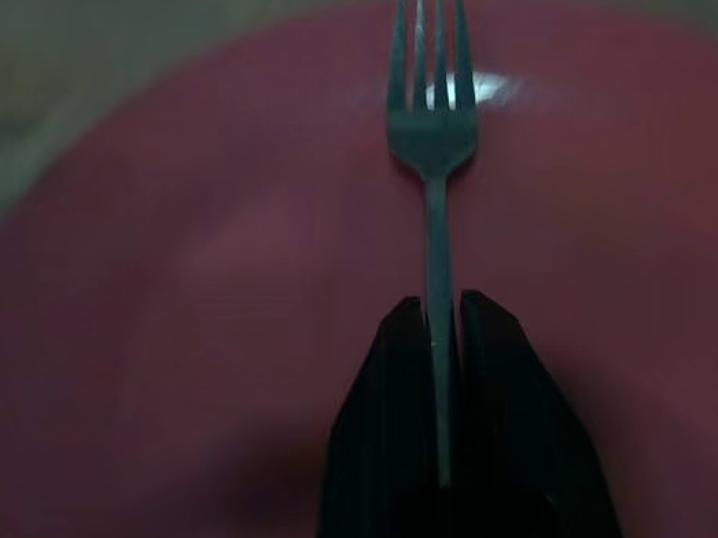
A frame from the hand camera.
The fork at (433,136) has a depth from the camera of 13 centimeters.
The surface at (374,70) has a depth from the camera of 15 centimeters.
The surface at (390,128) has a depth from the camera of 13 centimeters.
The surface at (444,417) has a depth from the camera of 9 centimeters.
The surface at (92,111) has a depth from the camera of 16 centimeters.
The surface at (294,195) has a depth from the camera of 14 centimeters.
